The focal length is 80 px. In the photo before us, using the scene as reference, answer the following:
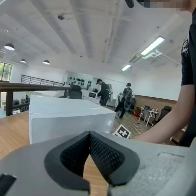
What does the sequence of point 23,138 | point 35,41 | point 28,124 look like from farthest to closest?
1. point 35,41
2. point 28,124
3. point 23,138

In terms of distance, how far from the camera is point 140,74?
5.07m

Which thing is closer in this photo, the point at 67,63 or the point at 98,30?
the point at 98,30

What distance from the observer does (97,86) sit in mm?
5594

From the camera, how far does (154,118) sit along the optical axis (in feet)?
10.80

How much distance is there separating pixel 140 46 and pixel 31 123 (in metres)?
4.22

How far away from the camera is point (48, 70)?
522.9 centimetres

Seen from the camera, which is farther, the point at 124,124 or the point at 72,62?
the point at 72,62

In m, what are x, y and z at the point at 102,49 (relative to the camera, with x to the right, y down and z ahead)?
(0.295, -2.905, 4.153)

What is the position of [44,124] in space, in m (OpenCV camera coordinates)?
(-0.160, 0.083, 0.201)

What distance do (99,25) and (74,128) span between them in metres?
3.58

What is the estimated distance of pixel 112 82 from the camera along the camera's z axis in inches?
214.85

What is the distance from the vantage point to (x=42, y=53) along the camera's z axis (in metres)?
4.98

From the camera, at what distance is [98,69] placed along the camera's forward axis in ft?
17.82

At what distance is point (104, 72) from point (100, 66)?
1.818ft

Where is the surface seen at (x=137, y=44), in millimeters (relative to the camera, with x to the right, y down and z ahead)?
(1828, -2319, 2888)

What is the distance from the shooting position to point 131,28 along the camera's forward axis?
2116mm

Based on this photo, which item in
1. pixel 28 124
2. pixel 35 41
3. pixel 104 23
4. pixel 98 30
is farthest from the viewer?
pixel 35 41

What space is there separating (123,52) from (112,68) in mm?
1597

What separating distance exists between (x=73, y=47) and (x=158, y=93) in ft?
19.08

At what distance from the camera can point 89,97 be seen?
9.468 ft

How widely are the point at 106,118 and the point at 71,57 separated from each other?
20.162 ft

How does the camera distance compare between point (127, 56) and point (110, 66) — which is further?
point (110, 66)
